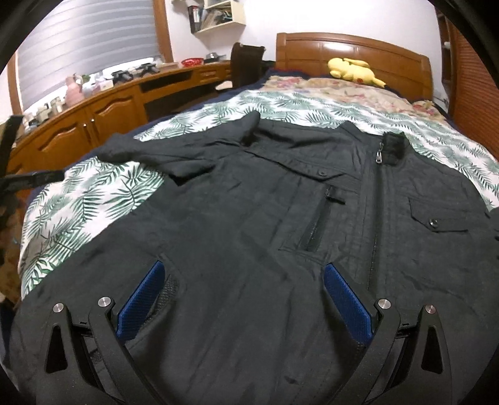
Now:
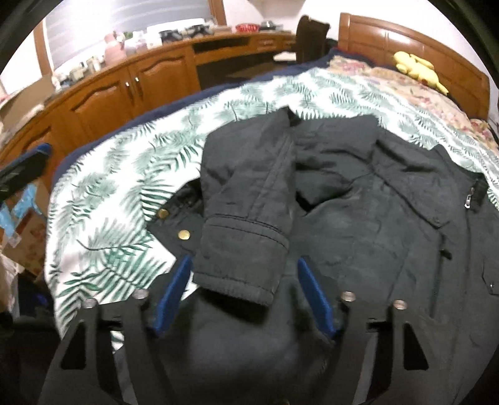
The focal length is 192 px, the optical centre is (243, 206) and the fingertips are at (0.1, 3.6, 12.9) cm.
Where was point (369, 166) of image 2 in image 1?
[242, 148]
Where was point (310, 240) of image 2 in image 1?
[173, 202]
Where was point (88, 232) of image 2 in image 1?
[48, 228]
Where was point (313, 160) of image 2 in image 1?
[189, 152]
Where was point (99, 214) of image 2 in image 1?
[57, 216]
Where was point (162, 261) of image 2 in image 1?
[88, 233]
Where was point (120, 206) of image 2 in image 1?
[70, 208]
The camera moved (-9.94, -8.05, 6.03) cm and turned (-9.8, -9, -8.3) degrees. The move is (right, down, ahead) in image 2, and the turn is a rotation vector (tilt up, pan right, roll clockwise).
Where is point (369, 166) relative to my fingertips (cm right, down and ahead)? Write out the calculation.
Match in image 1: (242, 148)
Lens distortion: too large to triangulate
Estimated depth ~ 19.2 cm
Right of the camera ~ 15.2 cm
Down from the camera ~ -4.9 cm
Offset = (right, down, depth) - fingertips = (15.2, -4.9, 19.2) - (0.1, 3.6, 12.9) = (15.1, -8.5, 6.3) cm
Would closing now pinch that exact spot? no
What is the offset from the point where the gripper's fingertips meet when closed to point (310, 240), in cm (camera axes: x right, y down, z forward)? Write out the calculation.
Match in image 1: (173, 202)
Lens distortion: small
With the camera's turn undone = (173, 202) rotated by (9.8, 9, 8.3) degrees = (208, 162)
Parallax in x = 208 - 310 = -102 px
Pixels from centre = 208 - 243 = -35 px
Depth = (focal length * move right - pixels from centre * move ahead) / parallax = (192 * (-9.94) - (-35) * 6.03) / (-102) = (-1908.48 - (-211.05)) / (-102) = -1697.43 / (-102) = 16.6 cm
Right of the camera ~ 6.1 cm
Down from the camera ~ 3.1 cm
Offset = (right, down, depth) - fingertips = (6.1, 3.1, 16.6) - (0.1, 3.6, 12.9) = (6.0, -0.5, 3.7) cm
Would closing now pinch that exact spot? no
